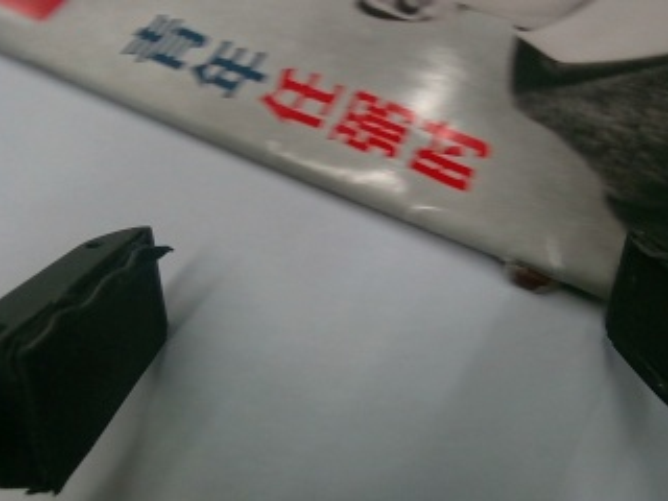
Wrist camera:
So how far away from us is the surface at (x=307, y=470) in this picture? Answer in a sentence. The range from the camera to the surface at (x=307, y=470) is 85 millimeters.
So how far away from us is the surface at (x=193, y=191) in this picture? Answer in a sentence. The range from the camera to the surface at (x=193, y=191) is 109 millimeters.
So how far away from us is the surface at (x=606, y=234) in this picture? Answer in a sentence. The range from the camera to the surface at (x=606, y=234) is 101 millimeters.
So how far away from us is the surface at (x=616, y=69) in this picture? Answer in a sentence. The range from the camera to the surface at (x=616, y=69) is 120 millimeters.
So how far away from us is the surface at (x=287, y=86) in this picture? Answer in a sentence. The range from the camera to the surface at (x=287, y=86) is 119 millimeters.
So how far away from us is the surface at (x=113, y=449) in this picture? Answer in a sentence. The range from the camera to the surface at (x=113, y=449) is 87 millimeters.
